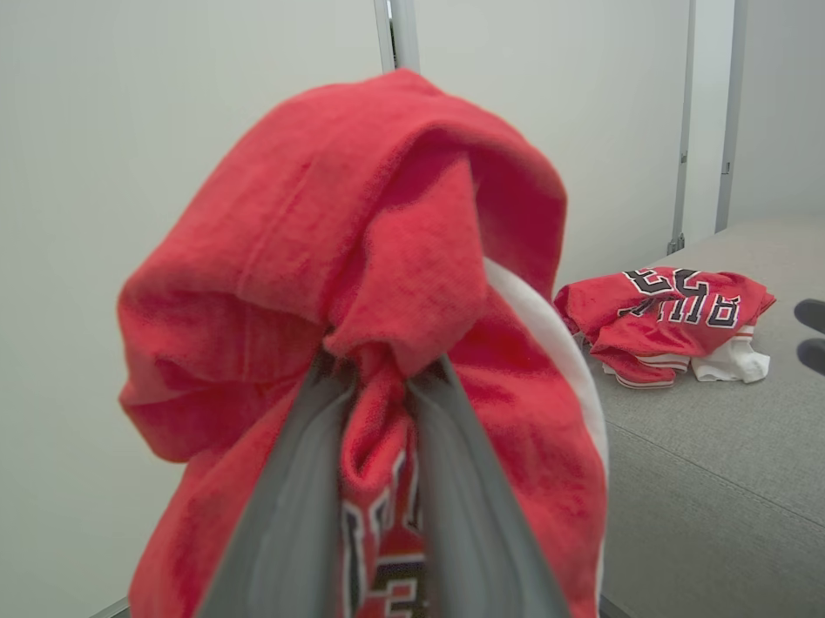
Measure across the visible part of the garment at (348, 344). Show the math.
Physical size: about 10.5 cm
Edges: (125, 344), (571, 344)
Apparent size = 571 - 125 = 446 px
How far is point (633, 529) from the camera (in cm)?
43.0
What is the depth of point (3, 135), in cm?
45.1
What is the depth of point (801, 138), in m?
0.992
